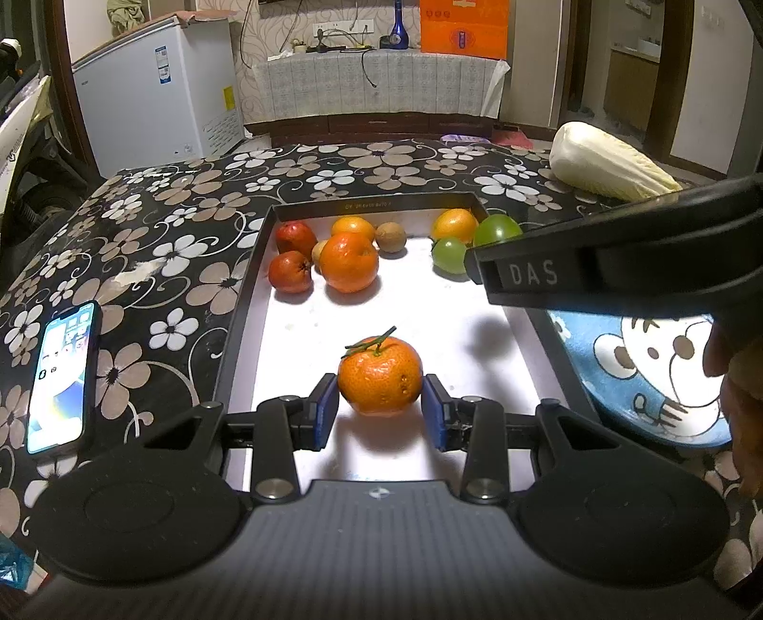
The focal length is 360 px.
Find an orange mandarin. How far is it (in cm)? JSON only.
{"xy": [380, 377], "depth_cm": 13.7}
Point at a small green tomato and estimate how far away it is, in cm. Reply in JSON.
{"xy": [448, 255], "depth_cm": 25.9}
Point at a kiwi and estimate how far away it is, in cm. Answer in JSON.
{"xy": [390, 237], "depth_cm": 27.8}
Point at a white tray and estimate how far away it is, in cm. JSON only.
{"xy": [239, 325], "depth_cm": 19.4}
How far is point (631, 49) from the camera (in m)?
1.912
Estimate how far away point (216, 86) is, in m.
1.505
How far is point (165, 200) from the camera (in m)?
0.408
